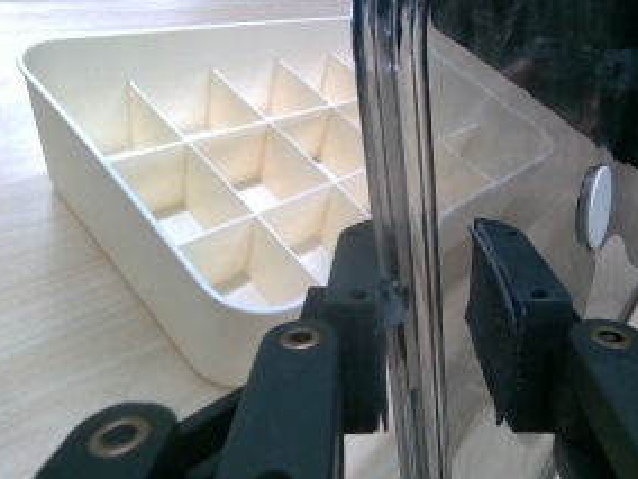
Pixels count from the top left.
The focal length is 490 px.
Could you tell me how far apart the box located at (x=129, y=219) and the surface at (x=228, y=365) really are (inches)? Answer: Around 3.0 in.
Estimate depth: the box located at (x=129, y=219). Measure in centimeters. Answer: Around 21.9 cm.
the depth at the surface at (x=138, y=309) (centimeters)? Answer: Around 26.1 cm.
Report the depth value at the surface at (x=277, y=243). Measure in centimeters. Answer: Around 25.0 cm.
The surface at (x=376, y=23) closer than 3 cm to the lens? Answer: No.
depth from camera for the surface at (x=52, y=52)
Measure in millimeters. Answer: Around 267 mm.
